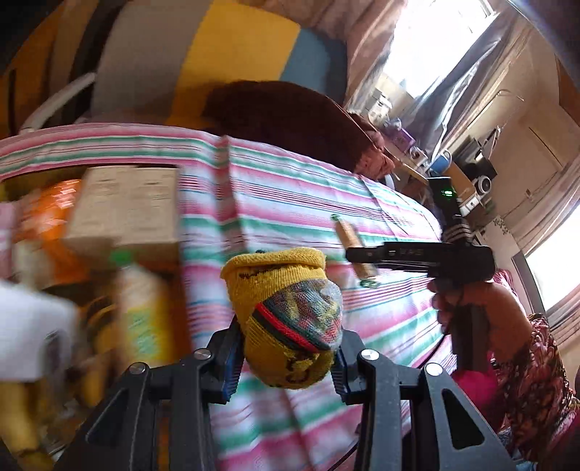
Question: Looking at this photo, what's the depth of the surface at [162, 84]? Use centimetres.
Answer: 55.7 centimetres.

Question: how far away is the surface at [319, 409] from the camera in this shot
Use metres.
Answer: I'd estimate 0.177 metres.

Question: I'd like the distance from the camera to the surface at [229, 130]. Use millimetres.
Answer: Close to 628 millimetres.

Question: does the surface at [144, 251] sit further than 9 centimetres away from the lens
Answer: Yes.

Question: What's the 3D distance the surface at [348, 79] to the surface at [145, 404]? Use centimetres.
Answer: Straight line: 111.6 centimetres.

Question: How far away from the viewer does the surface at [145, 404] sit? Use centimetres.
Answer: 4.9 centimetres, roughly.

